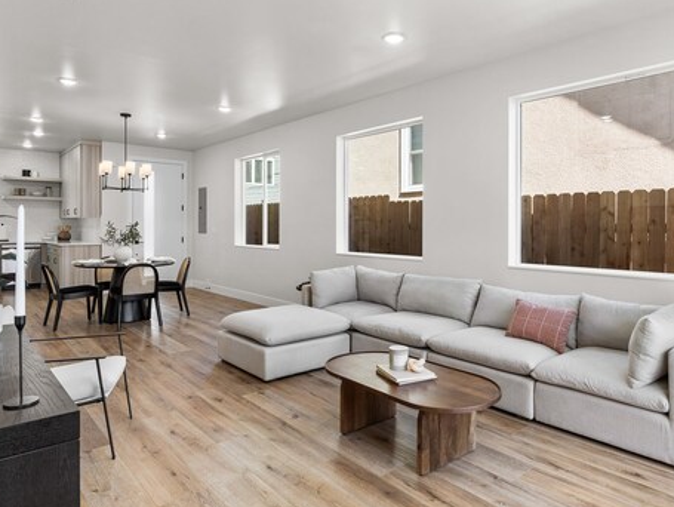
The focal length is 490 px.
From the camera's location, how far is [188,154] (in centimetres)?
915

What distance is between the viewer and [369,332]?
14.0ft

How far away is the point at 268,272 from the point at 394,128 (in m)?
3.04

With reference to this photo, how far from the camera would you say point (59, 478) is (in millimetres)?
1134

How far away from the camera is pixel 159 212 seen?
890cm

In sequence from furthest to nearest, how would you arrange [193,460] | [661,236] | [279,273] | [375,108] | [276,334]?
1. [279,273]
2. [375,108]
3. [276,334]
4. [661,236]
5. [193,460]

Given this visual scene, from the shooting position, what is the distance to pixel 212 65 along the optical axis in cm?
440

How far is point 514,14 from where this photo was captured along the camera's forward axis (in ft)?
10.2

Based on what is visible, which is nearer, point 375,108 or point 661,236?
point 661,236

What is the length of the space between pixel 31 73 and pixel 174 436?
3714 mm

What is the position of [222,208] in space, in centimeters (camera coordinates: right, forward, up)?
(-187, 837, 77)

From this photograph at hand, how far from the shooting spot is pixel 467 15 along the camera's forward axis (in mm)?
3172

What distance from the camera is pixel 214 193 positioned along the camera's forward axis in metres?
8.57

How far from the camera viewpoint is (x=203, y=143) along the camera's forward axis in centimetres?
835

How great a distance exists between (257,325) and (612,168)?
3.05 m

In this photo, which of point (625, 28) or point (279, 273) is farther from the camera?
point (279, 273)

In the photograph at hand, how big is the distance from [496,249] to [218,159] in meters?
5.63

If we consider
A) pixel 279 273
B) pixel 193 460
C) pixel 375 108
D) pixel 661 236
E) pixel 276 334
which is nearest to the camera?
pixel 193 460

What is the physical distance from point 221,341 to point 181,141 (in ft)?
15.9

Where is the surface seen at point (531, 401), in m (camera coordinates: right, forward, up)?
(1.24, 3.09, -0.94)

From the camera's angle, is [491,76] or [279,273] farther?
[279,273]

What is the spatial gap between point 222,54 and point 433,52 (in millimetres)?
1737

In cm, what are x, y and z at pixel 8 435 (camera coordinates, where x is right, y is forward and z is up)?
(-67, 109, -37)
